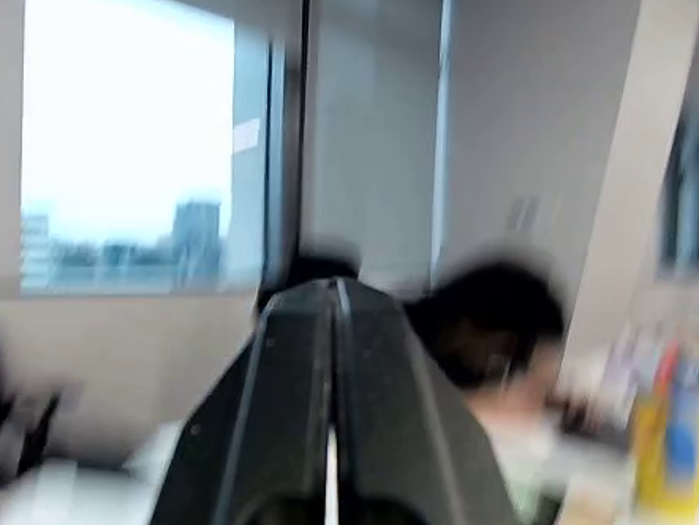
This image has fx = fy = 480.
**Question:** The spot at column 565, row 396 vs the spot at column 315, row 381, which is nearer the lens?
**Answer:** spot at column 315, row 381

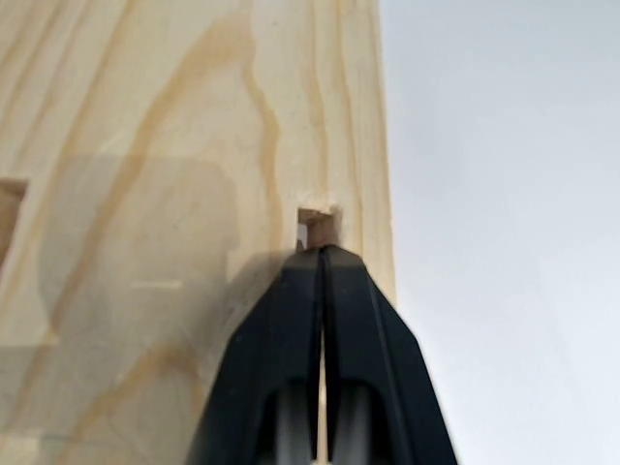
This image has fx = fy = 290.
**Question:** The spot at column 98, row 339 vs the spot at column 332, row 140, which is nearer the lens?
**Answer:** spot at column 98, row 339

